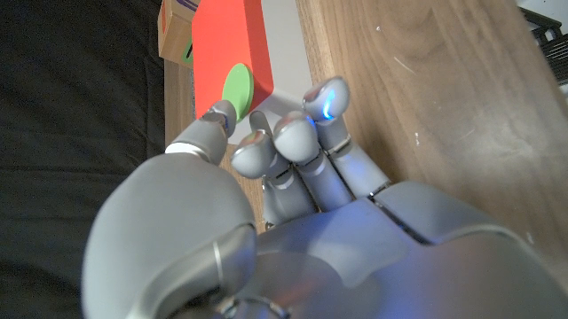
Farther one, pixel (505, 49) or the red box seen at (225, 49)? The red box seen at (225, 49)
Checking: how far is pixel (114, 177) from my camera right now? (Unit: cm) About 56.9 centimetres
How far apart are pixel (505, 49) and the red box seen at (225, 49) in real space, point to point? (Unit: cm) About 19.5 centimetres
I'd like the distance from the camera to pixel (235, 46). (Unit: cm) About 17.1 centimetres
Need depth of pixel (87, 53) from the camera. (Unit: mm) About 597 millimetres
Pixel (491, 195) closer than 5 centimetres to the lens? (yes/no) No
